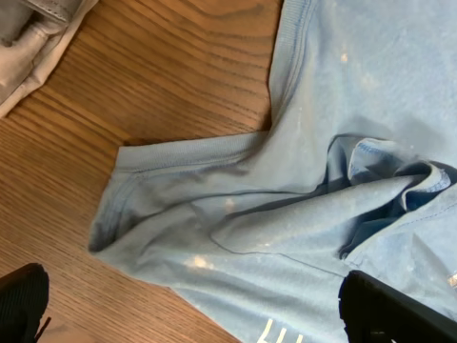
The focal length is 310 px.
The fabric at (x=243, y=217): how far in front of the fingers, along the direction the hand points? 11.2 cm
How far left or right of the fingertips is the fabric at (x=243, y=217)? 3.4 cm right
